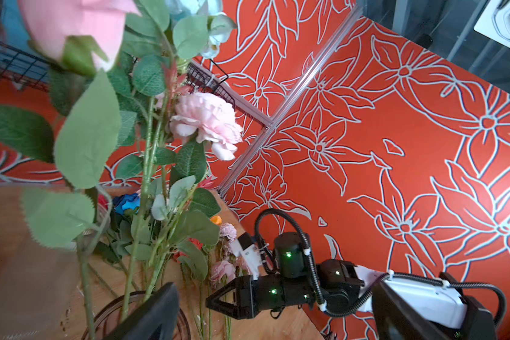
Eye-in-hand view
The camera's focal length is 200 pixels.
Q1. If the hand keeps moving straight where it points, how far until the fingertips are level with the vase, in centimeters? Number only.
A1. 5.9

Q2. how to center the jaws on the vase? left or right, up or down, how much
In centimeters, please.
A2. left 15.8 and down 11.6

